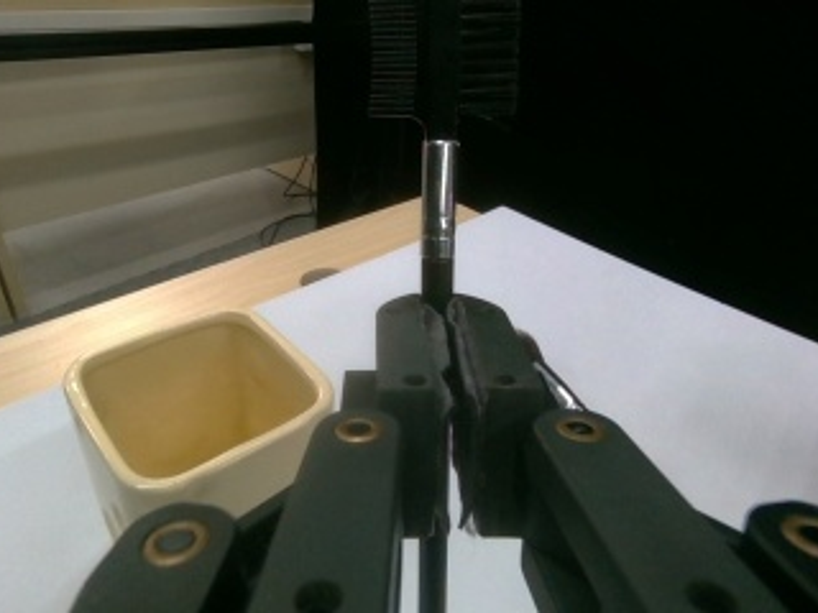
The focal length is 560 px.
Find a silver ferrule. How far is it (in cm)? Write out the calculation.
Location: (438, 157)
Edge pixels: (439, 141), (439, 259)
Size in pixels = 259 - 141 = 118 px
Actual size ≈ 2.2 cm
Depth = focal length * actual size / size in pixels = 560 * 2.2 / 118 = 10.4 cm
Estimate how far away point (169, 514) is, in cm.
6.1
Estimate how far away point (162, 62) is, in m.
1.383
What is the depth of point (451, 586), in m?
0.264
